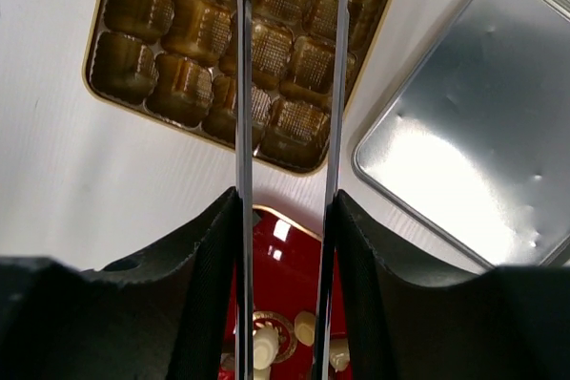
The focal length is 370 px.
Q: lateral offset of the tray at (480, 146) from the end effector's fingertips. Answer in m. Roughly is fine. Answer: 0.15 meters to the right
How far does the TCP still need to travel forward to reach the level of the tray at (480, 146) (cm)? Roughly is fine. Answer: 10 centimeters
